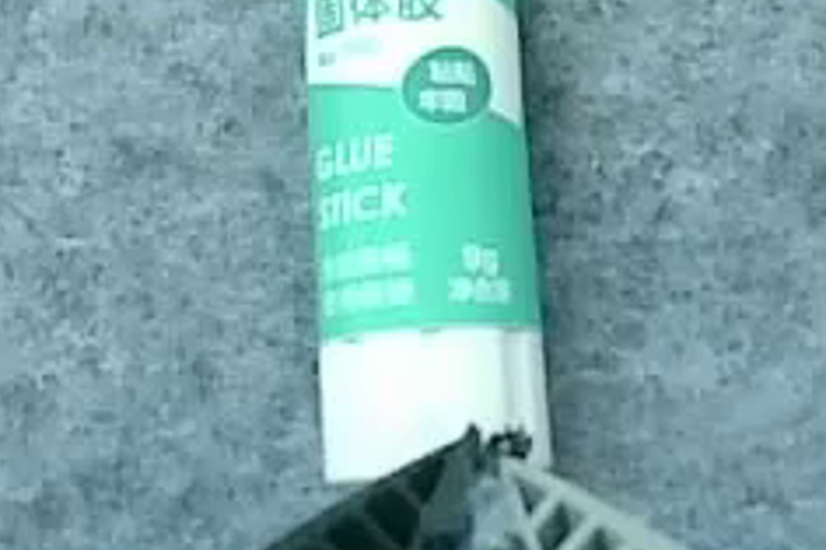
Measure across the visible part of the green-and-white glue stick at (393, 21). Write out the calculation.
Physical span ≈ 1.8 cm
Opposite edges: (304, 28), (514, 13)
Apparent span = √((514 − 304)² + (28 − 13)²) = 211 px
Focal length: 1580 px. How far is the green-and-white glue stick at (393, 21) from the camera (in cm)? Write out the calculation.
Distance from the camera = focal length × physical span / apparent span = 1580 × 1.8 / 211 = 13.5 cm
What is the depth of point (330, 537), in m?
0.117
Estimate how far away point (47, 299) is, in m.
0.161
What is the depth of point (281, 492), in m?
0.152
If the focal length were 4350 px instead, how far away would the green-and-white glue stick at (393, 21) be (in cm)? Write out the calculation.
Distance from the camera = focal length × physical span / apparent span = 4350 × 1.8 / 211 = 37.1 cm
